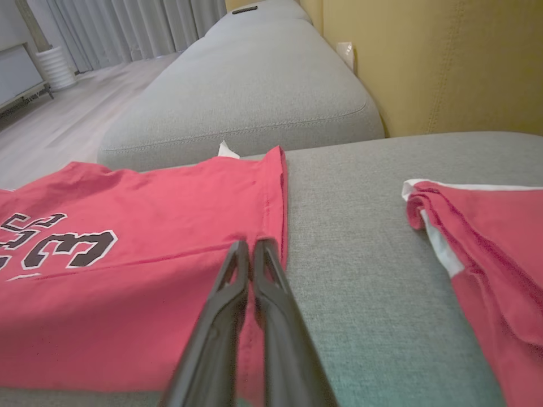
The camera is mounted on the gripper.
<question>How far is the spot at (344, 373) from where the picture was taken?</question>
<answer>Its depth is about 0.128 m.</answer>
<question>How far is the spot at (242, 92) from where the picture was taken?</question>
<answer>Its depth is about 0.545 m.</answer>
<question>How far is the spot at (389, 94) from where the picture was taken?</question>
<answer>Its depth is about 0.513 m.</answer>
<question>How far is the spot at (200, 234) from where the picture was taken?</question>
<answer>Its depth is about 0.209 m.</answer>
